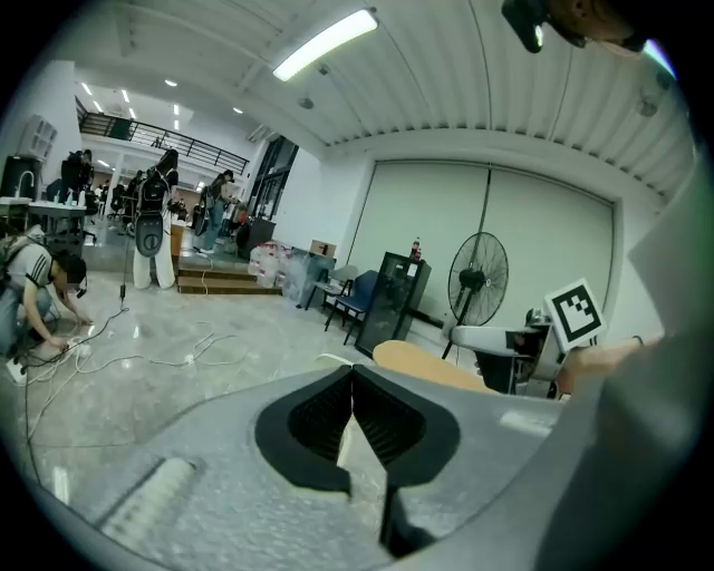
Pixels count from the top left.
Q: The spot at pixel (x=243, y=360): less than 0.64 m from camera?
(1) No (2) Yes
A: 1
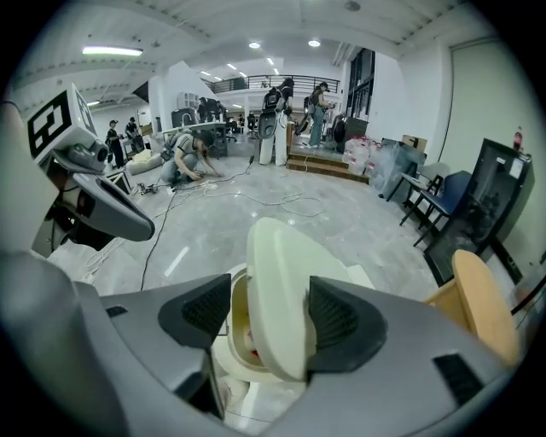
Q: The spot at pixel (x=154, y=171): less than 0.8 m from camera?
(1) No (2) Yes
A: 1
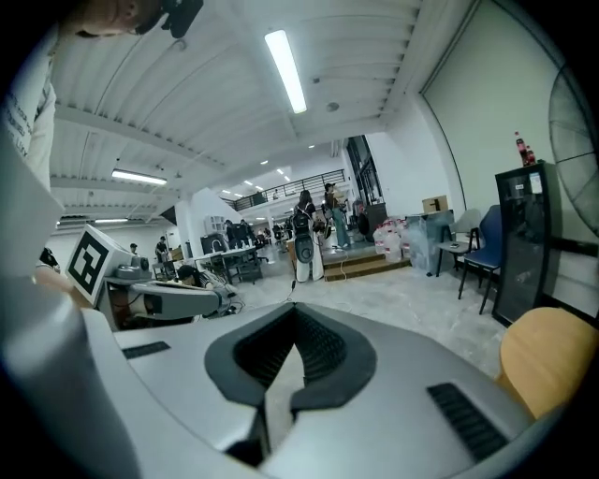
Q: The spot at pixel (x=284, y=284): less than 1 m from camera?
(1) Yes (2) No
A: 2
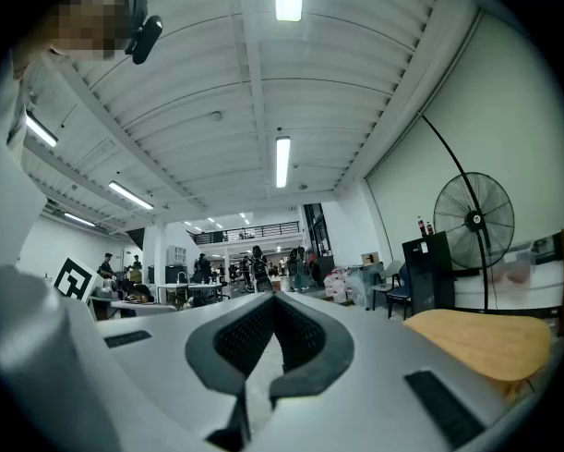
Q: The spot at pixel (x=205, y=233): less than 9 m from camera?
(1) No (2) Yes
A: 2
